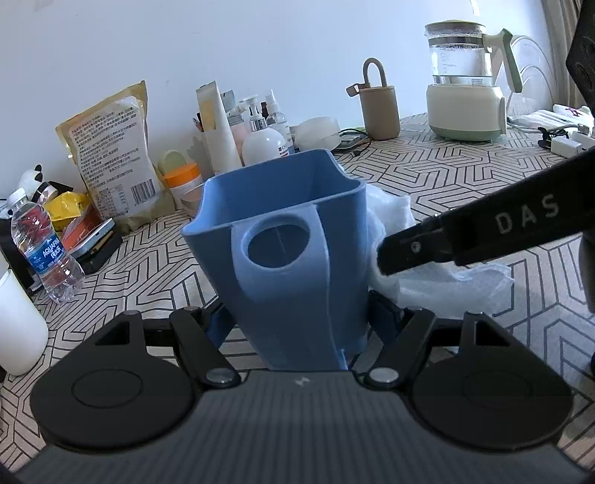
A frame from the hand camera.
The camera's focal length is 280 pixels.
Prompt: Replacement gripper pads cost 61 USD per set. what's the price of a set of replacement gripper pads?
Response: A set of replacement gripper pads costs 61 USD.

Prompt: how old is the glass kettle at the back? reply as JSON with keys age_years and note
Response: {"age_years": null, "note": "can't tell the kettle's age from the photo"}

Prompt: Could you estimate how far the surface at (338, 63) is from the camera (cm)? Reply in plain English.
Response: The depth is 51.3 cm.

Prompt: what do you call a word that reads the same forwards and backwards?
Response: It's called a palindrome.

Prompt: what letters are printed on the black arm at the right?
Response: DAS

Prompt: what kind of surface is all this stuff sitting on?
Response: A tabletop with a geometric line pattern

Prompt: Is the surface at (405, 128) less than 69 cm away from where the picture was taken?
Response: Yes

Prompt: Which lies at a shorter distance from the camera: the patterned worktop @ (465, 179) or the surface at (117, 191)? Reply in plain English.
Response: Should be the patterned worktop @ (465, 179).

